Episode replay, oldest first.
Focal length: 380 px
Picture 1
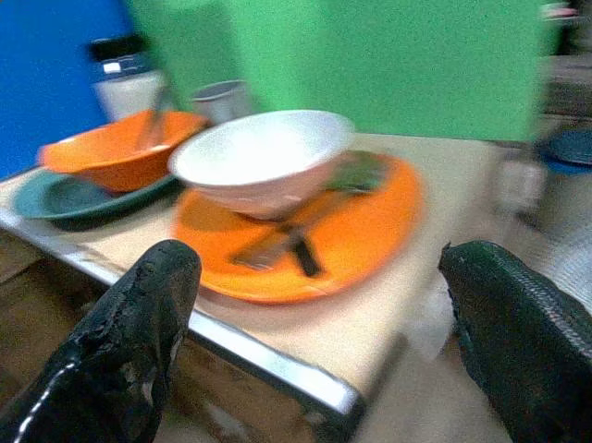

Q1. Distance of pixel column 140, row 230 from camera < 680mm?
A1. yes

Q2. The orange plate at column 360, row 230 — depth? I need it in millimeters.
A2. roughly 295mm

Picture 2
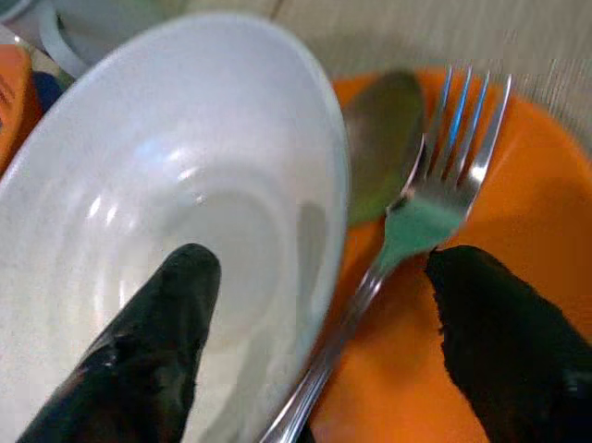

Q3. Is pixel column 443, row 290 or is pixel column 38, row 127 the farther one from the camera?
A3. pixel column 38, row 127

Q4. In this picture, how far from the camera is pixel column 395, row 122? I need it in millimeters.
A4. roughly 146mm

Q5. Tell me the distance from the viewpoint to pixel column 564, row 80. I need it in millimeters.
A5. roughly 136mm

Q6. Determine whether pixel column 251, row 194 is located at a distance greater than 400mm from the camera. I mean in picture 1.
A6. no

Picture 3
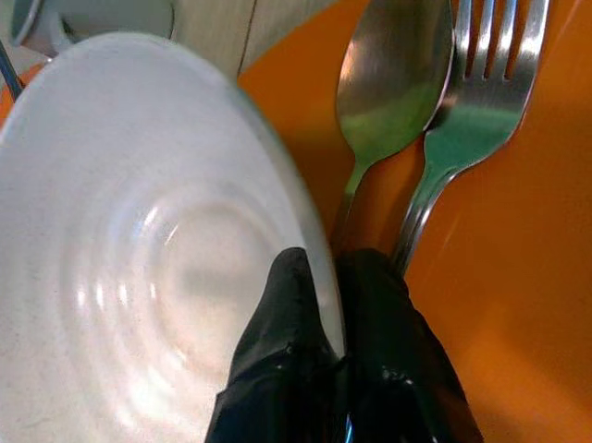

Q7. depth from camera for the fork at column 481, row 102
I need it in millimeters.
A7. roughly 95mm

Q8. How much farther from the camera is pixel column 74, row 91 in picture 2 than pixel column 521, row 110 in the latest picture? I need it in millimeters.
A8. 73mm

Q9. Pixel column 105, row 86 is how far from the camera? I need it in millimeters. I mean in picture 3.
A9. roughly 117mm

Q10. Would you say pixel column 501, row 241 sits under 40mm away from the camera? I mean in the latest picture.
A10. no

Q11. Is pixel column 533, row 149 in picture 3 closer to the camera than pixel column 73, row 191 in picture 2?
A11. yes

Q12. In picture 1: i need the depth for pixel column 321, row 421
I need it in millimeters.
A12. roughly 195mm

